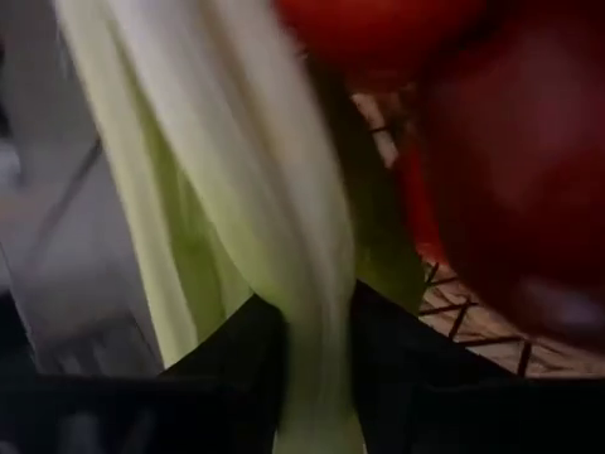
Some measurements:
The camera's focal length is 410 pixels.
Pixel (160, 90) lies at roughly 4 in from the camera.
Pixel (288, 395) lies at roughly 3 in from the camera.
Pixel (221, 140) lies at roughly 4 in from the camera.
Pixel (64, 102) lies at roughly 94 in from the camera.
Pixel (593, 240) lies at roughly 4 in from the camera.
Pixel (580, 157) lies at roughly 3 in from the camera.
